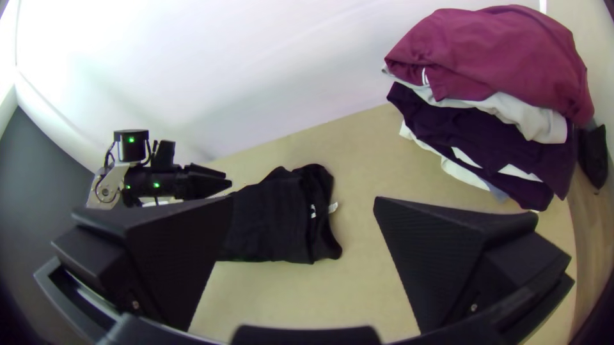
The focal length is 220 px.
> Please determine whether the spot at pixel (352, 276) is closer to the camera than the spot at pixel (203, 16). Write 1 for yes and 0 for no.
1
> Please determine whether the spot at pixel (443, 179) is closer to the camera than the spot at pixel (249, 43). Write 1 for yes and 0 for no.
1
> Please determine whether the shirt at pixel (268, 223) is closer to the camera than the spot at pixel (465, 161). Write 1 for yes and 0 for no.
0
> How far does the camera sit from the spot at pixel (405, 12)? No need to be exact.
I'd say 0.39 m.
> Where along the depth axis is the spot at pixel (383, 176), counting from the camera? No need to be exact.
Around 0.41 m.
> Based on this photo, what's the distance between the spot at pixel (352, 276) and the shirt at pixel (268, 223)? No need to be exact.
Looks like 0.22 m.
